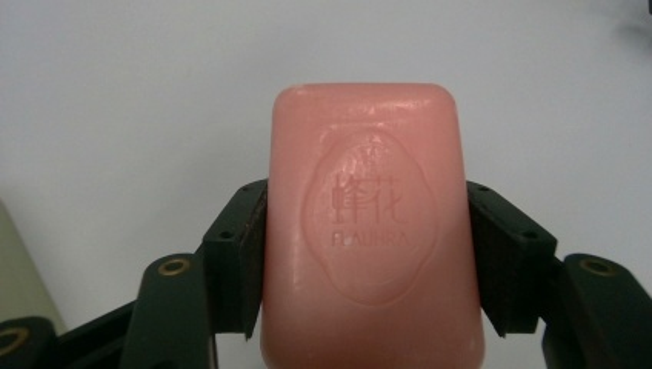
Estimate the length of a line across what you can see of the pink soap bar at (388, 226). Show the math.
True size: about 4.9 cm
Edges: (268, 226), (469, 226)
Size in pixels = 469 - 268 = 201 px
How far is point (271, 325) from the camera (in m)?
0.08
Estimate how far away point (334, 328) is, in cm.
7.4
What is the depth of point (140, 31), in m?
0.21
